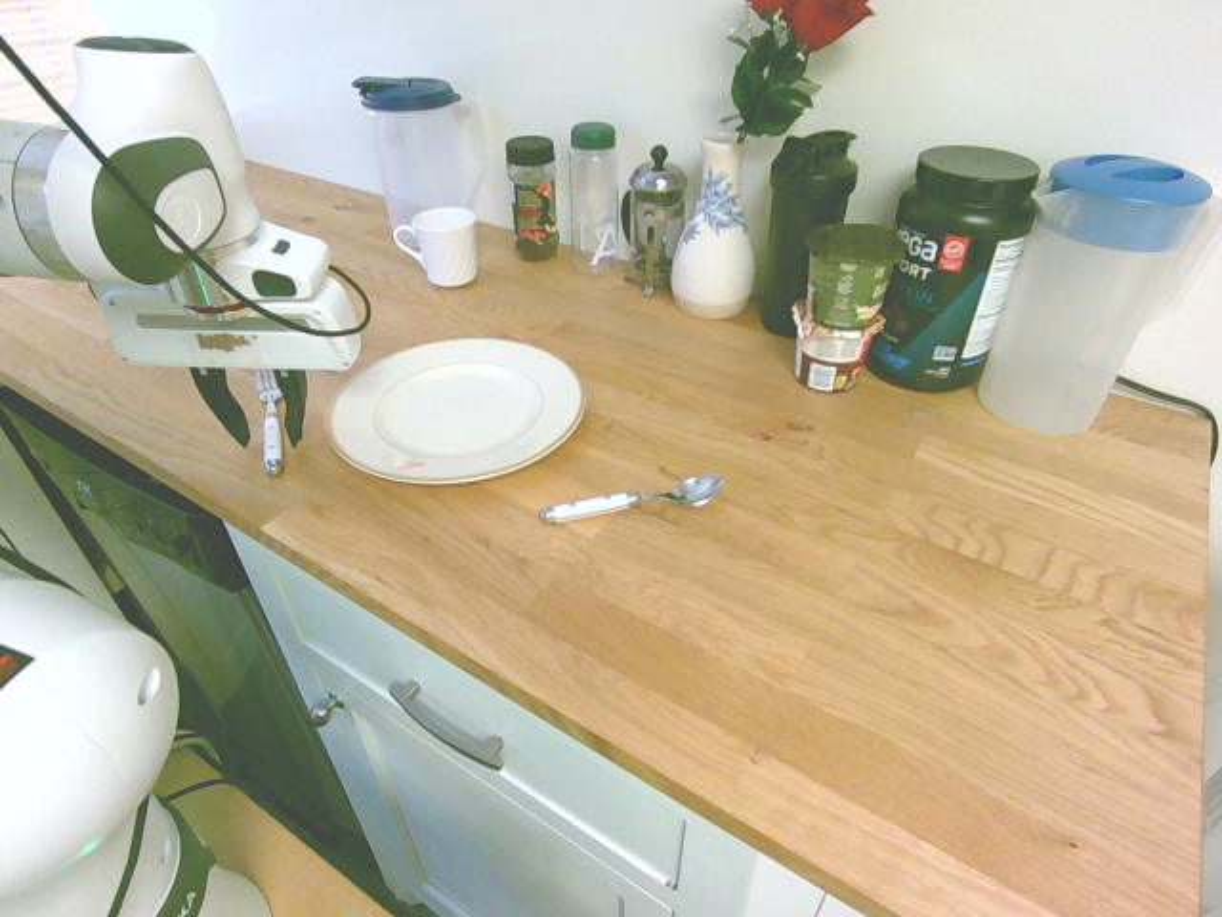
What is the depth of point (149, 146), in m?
0.458
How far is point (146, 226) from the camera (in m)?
0.455
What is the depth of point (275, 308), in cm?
60.5
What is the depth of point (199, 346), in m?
0.636
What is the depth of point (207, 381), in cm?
66.8
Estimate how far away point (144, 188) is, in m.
0.449
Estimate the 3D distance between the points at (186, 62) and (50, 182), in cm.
12.6
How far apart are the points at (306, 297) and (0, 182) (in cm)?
19.6
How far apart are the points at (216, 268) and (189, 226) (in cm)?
8.5
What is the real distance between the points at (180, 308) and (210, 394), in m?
0.092
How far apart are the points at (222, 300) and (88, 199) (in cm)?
15.0
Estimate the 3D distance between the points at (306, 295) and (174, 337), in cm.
13.4
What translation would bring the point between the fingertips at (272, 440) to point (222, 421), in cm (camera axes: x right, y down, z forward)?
-3.2, -1.7, -3.0
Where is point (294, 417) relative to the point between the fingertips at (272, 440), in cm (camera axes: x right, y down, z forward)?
3.5, -2.0, -3.2
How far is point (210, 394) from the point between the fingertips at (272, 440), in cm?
7.2
